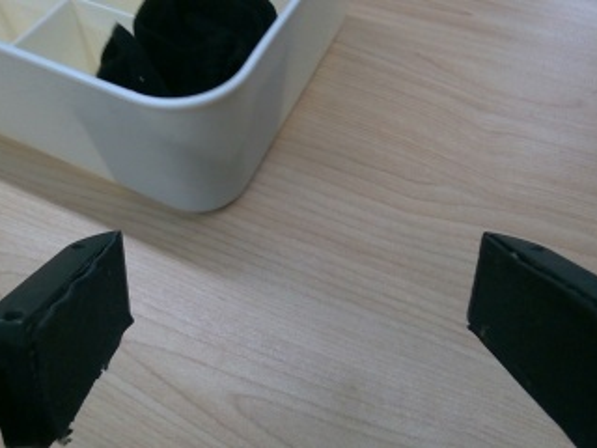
[request] Quick one: the spot at (x=161, y=221) or the spot at (x=497, y=77), which is farther out from the camera?
[reply] The spot at (x=497, y=77)
[request] i need the depth for the spot at (x=441, y=86)
(in cm)
[reply] 24.5 cm
[request] Figure out the depth difference between the spot at (x=469, y=86) and the closer spot at (x=321, y=398)
(in cm)
[reply] 9.3 cm
[request] If I drew a straight line from the spot at (x=441, y=86) to the spot at (x=497, y=77), how long would it be, in cm?
[reply] 3.7 cm
[request] Determine the distance from the spot at (x=430, y=66) to the spot at (x=448, y=86). (in cm)
[reply] 1.9 cm
[request] Work out how far the spot at (x=448, y=86) is from the camera's viewpoint. (in cm)
[reply] 24.5 cm
